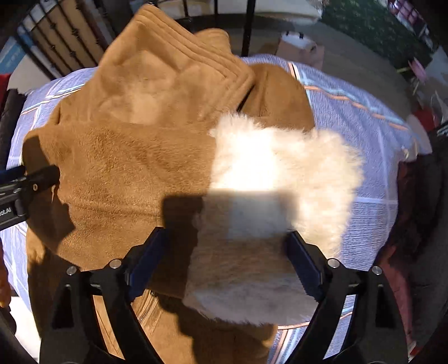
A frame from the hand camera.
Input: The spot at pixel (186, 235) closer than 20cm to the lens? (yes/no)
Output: Yes
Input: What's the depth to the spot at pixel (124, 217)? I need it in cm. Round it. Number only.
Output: 12
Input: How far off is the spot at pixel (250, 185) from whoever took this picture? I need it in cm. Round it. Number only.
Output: 12
